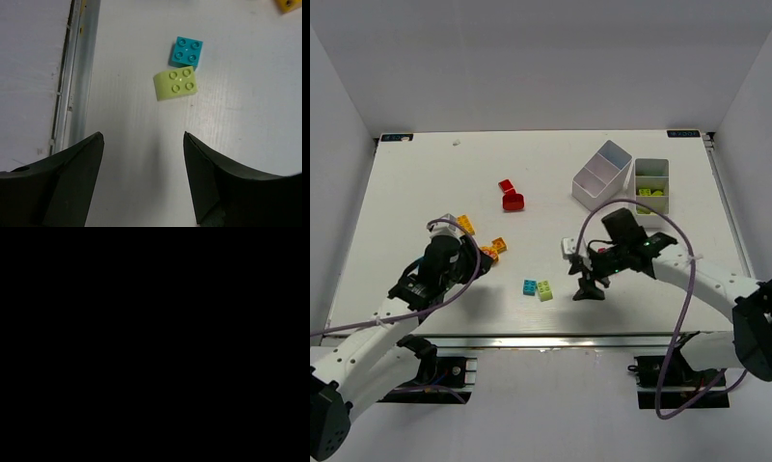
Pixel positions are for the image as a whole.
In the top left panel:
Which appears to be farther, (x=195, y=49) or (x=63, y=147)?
(x=63, y=147)

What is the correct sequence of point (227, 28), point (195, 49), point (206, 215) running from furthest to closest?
point (227, 28) > point (195, 49) > point (206, 215)

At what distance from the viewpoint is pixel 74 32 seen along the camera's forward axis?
24.9cm

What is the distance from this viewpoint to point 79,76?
24.5 centimetres

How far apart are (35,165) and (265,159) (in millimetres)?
240

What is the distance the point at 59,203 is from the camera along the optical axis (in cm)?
7.8

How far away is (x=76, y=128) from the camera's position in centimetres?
23.9

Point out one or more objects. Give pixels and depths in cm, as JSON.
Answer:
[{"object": "white table", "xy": [245, 104], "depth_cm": 22.8}, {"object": "cyan brick", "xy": [186, 51], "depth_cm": 21.8}]

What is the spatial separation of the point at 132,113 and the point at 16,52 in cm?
17.7

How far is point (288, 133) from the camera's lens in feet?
0.73

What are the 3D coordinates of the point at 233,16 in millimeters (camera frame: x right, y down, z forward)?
(107, -128, 236)

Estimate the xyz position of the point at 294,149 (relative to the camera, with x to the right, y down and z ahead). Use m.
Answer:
(0.174, 0.040, 0.222)

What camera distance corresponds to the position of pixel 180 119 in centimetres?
23.2

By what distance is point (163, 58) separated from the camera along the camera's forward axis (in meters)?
0.24

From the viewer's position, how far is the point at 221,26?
23.7 cm

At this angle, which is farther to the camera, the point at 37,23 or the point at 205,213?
the point at 37,23

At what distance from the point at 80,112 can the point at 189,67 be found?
0.15 meters
